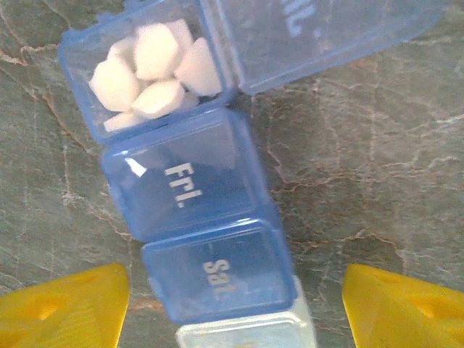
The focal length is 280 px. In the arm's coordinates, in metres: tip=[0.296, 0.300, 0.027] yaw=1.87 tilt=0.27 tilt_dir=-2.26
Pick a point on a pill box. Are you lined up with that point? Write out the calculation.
Pill box: at (230, 271)
Spot straight below the gripper: (236, 278)
Offset right in the image ≈ 0.001 m
Offset up in the image ≈ 0.012 m
Image right, in the arm's axes = (cos(yaw), sin(yaw)) = (cos(1.87), sin(1.87)) = (-0.295, 0.956)
Image up, in the arm's axes = (-sin(yaw), cos(yaw)) = (-0.956, -0.295)
Move = offset right · image right + offset up · image up = 0.001 · (-0.295, 0.956) + 0.012 · (-0.956, -0.295) = (-0.012, -0.003) m
Goal = tip + move = (0.296, 0.300) + (-0.012, -0.003) = (0.284, 0.297) m
Length of the move = √((-0.012)² + (-0.003)²) = 0.012 m
Lined up (within 0.02 m)? 0.012 < 0.02, so yes
